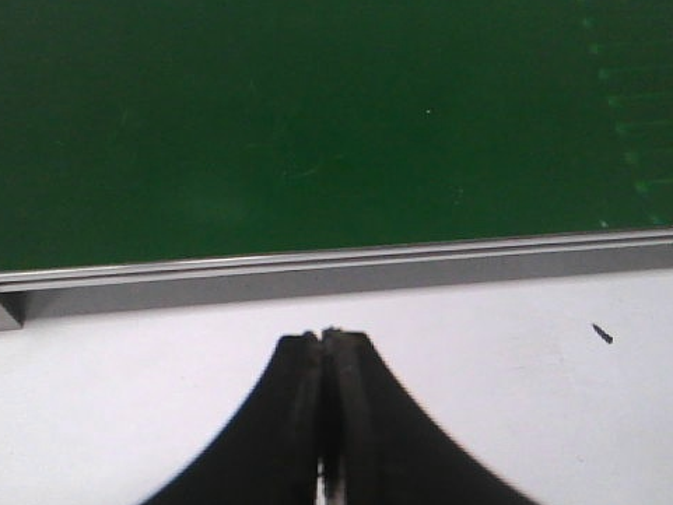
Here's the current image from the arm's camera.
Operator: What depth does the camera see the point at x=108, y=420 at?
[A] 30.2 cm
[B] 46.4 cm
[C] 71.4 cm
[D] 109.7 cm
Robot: [A]
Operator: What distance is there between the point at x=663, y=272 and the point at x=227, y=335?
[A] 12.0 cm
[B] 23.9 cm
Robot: [B]
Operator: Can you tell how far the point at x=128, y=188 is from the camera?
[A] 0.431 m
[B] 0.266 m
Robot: [B]
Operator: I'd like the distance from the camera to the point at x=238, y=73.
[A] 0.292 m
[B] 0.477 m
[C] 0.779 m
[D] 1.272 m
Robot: [A]
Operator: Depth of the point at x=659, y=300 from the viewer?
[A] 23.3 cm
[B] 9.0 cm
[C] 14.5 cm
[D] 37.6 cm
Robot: [D]
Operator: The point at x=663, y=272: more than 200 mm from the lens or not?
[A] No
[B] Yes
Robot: [B]
